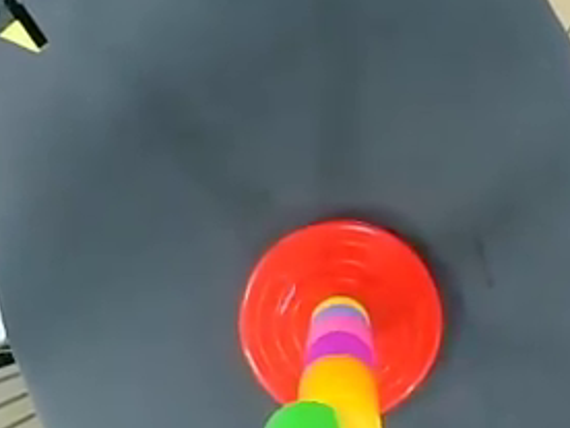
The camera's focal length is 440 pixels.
Is the point at (x=87, y=38) farther from the camera than the point at (x=436, y=251)? Answer yes or no. Answer: yes
Please compute the straight-line distance between the point at (x=87, y=38) and the point at (x=436, y=251). Answer: roughly 43.4 cm
Checking: how far is the point at (x=162, y=344) from my camera right now? Answer: roughly 38.7 cm
